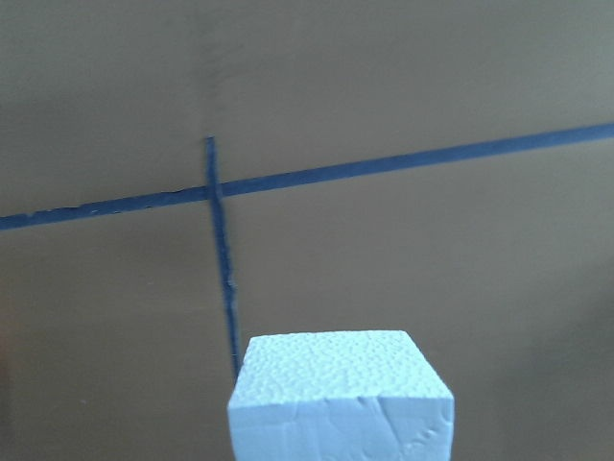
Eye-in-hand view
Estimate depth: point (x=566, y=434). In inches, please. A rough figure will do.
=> It's about 13 in away.
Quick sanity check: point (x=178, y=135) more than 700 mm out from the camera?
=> no
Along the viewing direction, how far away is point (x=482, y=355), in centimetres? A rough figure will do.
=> 33 cm, roughly.
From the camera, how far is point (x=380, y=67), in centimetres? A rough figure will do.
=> About 31 cm.
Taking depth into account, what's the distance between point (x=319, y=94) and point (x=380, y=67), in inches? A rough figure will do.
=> That's roughly 2 in.
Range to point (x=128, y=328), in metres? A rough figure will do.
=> 0.33 m or so.
